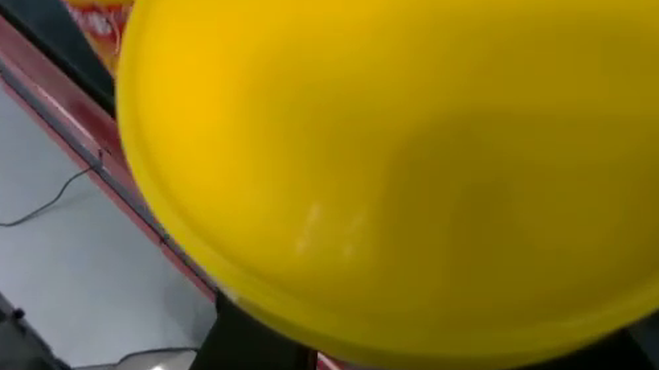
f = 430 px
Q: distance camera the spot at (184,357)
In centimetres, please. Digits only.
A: 99.6
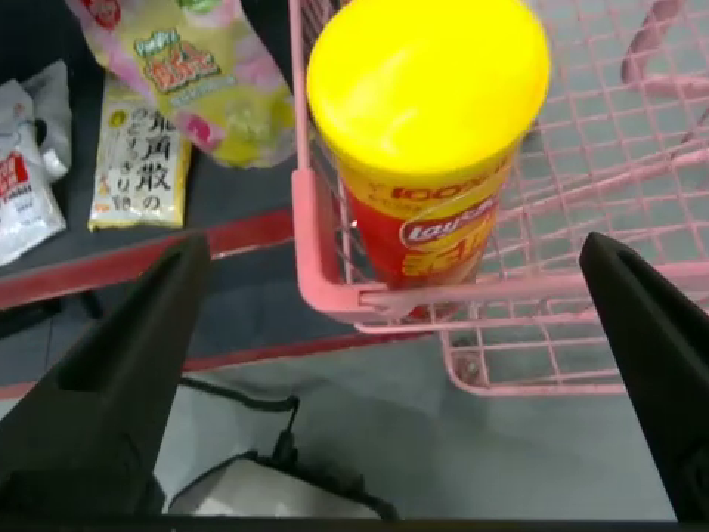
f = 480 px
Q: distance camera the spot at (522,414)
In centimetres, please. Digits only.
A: 83.8
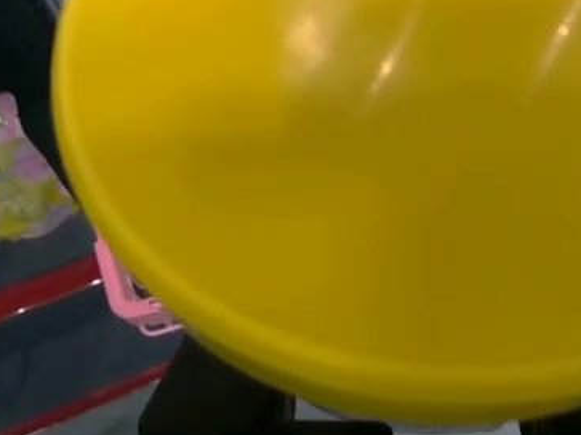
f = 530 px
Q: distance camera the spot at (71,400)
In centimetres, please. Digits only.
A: 103.6
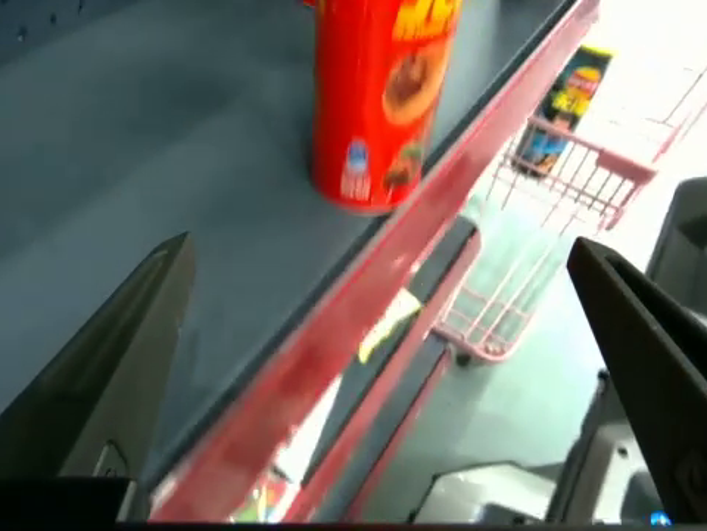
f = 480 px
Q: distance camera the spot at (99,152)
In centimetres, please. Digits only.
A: 29.0
